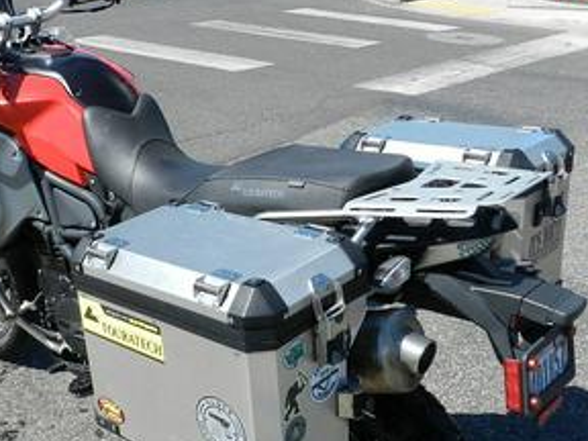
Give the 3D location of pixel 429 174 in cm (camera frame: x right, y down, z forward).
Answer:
(34, -12, 213)

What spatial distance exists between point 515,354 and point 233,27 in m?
10.3

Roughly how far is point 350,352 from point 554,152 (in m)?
1.02

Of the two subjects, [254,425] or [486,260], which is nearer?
[254,425]

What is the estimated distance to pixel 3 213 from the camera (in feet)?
9.20

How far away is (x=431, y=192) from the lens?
6.39 feet

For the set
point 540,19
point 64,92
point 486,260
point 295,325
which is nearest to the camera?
point 295,325

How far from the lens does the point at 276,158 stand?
85.9 inches

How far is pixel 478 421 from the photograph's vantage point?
3.07 metres

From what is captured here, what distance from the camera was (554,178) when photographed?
2323 millimetres

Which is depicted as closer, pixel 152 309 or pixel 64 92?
pixel 152 309

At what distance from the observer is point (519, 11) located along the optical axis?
44.2 ft

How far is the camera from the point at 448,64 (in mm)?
9490

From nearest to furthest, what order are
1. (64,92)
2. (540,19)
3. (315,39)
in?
1. (64,92)
2. (315,39)
3. (540,19)

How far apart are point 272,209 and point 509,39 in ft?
32.7

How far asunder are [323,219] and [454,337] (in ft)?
6.30

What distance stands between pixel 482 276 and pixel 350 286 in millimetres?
410

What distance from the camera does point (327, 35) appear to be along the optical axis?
1114cm

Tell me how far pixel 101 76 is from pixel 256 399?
4.58 ft

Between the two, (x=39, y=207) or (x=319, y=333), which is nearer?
(x=319, y=333)

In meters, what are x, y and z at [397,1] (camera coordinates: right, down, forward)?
(1.81, -3.93, 14.89)

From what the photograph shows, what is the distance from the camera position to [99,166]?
245 cm

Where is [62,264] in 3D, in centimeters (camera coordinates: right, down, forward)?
(-81, 15, 273)
